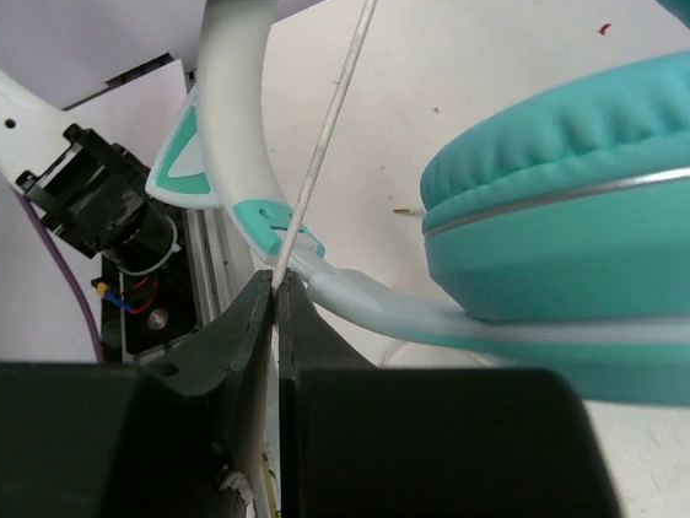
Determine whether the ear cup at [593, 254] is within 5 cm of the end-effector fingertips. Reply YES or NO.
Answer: NO
